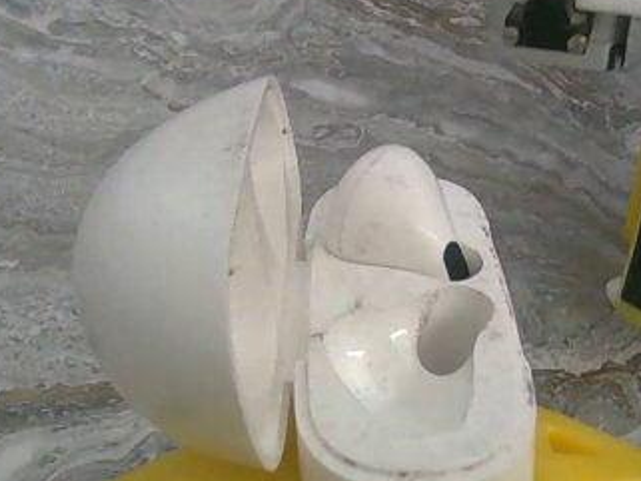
The camera is separated from the white charging case located at (408, 442) by 61 millimeters.
The camera is separated from point (498, 298) by 76 millimeters.
Along the camera's viewing axis, point (250, 268) is 66 millimeters out.
In camera coordinates, point (22, 126) has a depth of 300 millimeters.
Looking at point (638, 8) and point (178, 204), the one further back is point (638, 8).
The vector from point (250, 268) to the white charging case located at (408, 442) has a length of 19 millimeters.
In camera coordinates, point (576, 44) has a depth of 209 millimeters.
The camera sees point (64, 274) at a depth of 263 millimeters.
